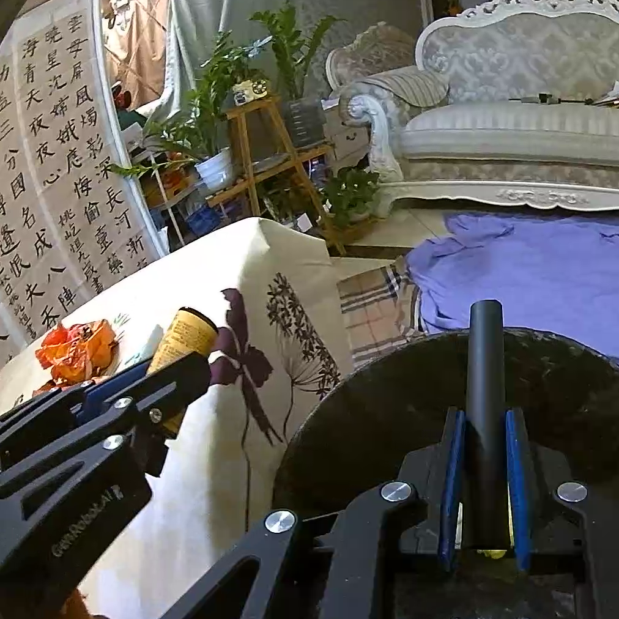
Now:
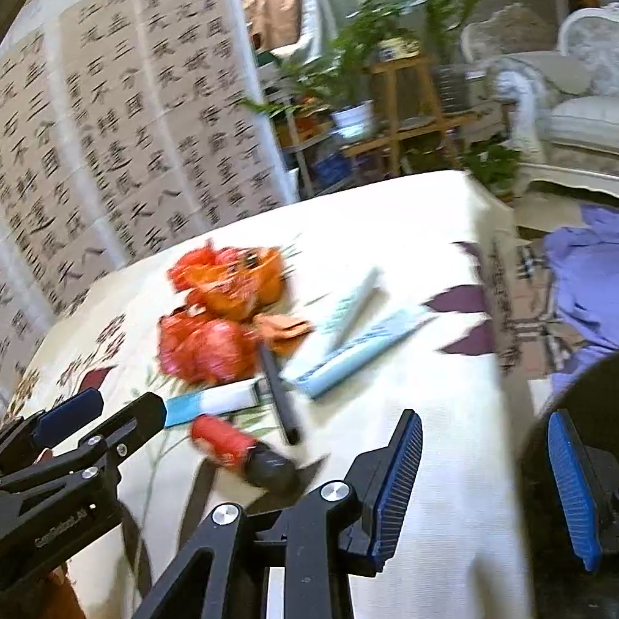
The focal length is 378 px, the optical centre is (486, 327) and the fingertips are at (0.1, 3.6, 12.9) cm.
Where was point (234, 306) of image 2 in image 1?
[76, 374]
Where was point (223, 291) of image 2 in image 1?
[68, 363]
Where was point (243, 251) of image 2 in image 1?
[82, 326]
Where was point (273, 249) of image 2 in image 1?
[103, 321]
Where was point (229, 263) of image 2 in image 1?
[74, 338]
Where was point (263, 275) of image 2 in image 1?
[93, 345]
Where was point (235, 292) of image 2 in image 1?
[76, 362]
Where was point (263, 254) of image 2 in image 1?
[95, 327]
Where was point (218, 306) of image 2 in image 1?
[66, 376]
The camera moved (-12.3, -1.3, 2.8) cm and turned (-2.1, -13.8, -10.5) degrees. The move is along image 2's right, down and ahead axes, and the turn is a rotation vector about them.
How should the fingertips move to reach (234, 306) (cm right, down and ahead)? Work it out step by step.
Match in image 1: (76, 374)
Lens distortion: too large to triangulate
Depth ≈ 22.2 cm
Right of the camera ≈ -17.7 cm
Down from the camera ≈ -1.5 cm
Offset = (right, down, depth) − fingertips = (-17.7, -1.5, 22.2) − (0.1, 3.6, 12.9) = (-17.8, -5.1, 9.3) cm
Would the fingertips close on that exact spot? no
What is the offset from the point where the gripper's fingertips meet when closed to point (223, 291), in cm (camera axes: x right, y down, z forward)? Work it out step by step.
Match in image 1: (68, 363)
Lens distortion: too large to triangulate
Depth ≈ 21.8 cm
Right of the camera ≈ -18.5 cm
Down from the camera ≈ -2.5 cm
Offset = (right, down, depth) − fingertips = (-18.5, -2.5, 21.8) − (0.1, 3.6, 12.9) = (-18.6, -6.1, 8.9) cm
Would the fingertips close on that exact spot? no
